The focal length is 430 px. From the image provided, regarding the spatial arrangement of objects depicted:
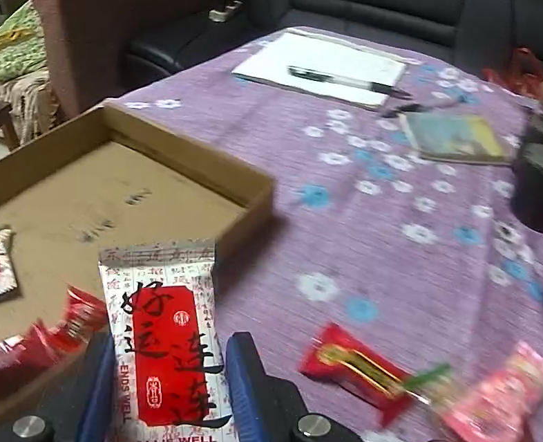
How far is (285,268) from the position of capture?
282mm

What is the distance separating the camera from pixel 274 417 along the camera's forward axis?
0.276 feet

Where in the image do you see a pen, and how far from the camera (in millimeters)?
(343, 81), 501 millimeters

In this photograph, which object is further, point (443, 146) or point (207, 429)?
point (443, 146)

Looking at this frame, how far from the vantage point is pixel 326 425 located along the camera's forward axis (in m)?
0.081

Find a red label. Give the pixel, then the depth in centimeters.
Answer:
[164,356], 11.1 centimeters

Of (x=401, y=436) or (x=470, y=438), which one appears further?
(x=401, y=436)

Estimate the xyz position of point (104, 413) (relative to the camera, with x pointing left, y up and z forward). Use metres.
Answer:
(0.038, -0.046, 0.088)

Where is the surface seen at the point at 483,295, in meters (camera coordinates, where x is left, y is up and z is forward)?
(-0.149, -0.048, 0.264)

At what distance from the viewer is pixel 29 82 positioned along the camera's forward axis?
1.446 meters

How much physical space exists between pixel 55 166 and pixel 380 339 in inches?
12.27

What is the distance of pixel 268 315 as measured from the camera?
0.255 metres

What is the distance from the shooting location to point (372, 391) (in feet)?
0.669

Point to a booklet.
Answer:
(454, 138)

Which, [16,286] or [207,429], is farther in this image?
[16,286]

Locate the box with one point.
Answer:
(244,211)

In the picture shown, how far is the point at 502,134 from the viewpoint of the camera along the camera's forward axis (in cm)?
43.0

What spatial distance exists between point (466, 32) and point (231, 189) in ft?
3.945

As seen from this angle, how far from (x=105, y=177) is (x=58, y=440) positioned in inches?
12.25

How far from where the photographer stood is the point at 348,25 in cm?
134.6

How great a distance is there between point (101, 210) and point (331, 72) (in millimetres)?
345

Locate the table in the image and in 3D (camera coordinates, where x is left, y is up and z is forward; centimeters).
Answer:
(347,197), at (-6.2, 1.9, 33.8)
